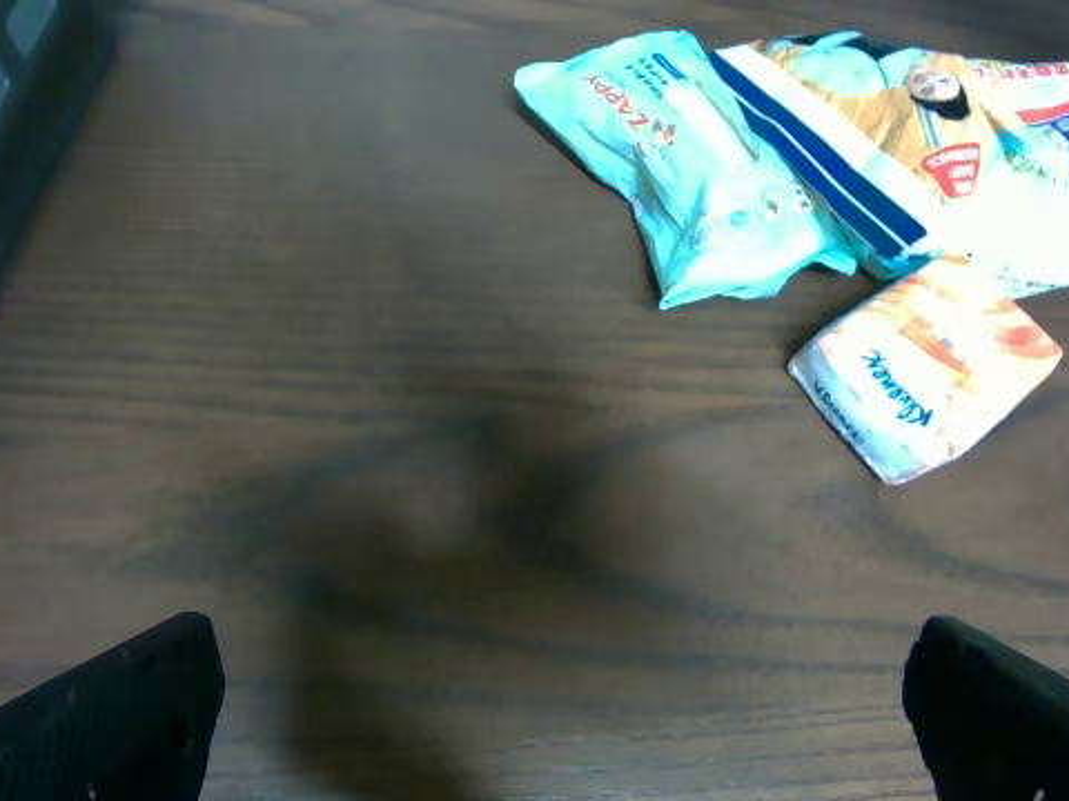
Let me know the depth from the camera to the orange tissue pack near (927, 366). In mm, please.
It's roughly 235 mm from the lens.
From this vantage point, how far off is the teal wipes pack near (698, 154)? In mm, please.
That's 255 mm.
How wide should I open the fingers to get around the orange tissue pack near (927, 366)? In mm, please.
About 75 mm across.
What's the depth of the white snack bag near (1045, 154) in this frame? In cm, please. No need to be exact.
26 cm, roughly.
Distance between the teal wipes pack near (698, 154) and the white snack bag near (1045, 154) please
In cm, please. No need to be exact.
It's about 13 cm.
